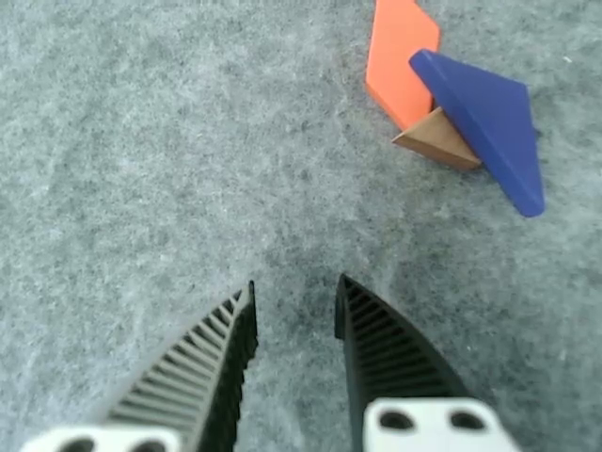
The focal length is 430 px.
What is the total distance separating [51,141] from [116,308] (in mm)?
68

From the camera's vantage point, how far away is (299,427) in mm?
144

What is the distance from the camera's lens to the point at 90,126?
6.43 inches

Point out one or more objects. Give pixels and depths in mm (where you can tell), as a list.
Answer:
- navy triangle (490,123)
- brown triangle (436,140): 143 mm
- orange parallelogram (395,56): 156 mm

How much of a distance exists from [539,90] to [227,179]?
113mm

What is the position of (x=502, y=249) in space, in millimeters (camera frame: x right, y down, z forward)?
(71, 9, 145)

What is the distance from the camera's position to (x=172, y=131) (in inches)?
6.32

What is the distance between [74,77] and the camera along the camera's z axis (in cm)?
16.7

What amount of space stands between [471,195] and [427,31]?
0.062 meters

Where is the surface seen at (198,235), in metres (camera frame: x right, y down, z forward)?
(-0.033, 0.005, 0.155)

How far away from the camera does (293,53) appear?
0.157 meters

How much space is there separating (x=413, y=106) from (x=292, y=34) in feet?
0.171

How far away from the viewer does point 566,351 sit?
139 millimetres

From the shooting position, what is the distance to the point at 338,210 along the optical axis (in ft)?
0.499

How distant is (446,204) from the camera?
0.148m
